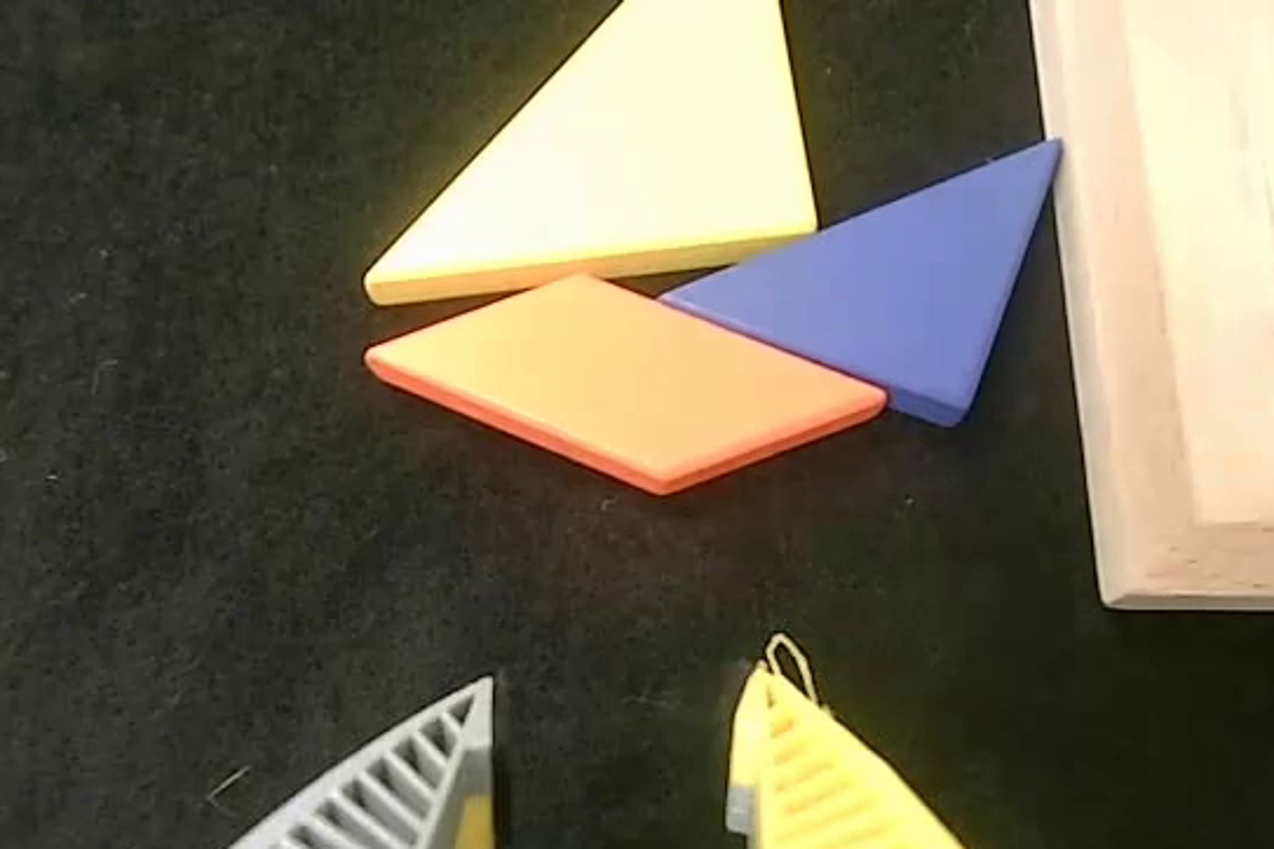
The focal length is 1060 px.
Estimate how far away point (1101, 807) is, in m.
0.141
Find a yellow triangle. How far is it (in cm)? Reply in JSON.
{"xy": [658, 158], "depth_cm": 16.4}
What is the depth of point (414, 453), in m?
0.160
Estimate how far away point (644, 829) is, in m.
0.144
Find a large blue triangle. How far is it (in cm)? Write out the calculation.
Position in the image: (892, 294)
Endpoints: (858, 215), (941, 422)
Apparent size = √((941 − 858)² + (422 − 215)²) = 223 px
True size ≈ 3.5 cm
Distance = focal length × true size ÷ apparent size = 1060 × 3.5 ÷ 223 = 16.6 cm
